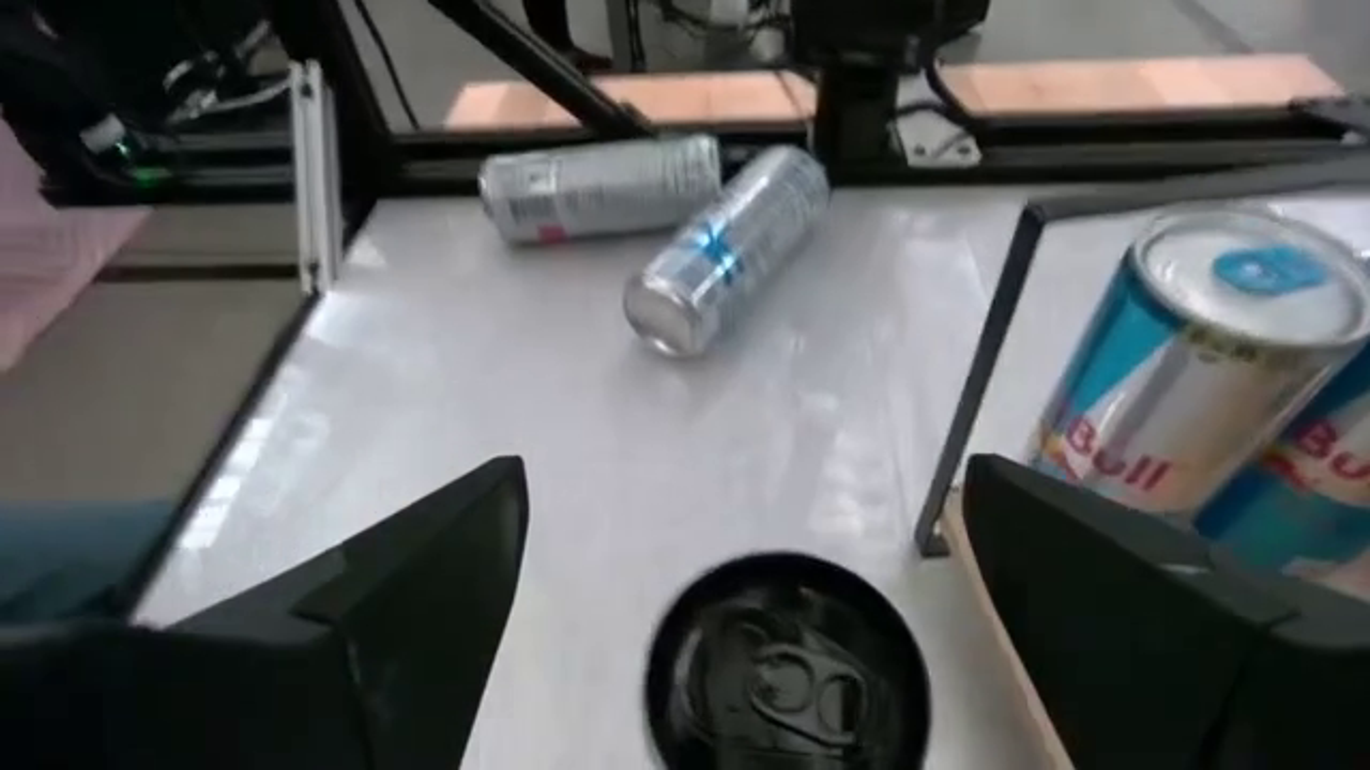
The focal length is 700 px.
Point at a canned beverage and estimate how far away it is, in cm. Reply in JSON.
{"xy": [626, 185], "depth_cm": 45.1}
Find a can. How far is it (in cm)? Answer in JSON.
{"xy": [1229, 324], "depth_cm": 15.7}
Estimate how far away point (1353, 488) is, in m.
0.20
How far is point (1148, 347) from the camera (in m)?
0.17
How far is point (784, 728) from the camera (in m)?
0.13
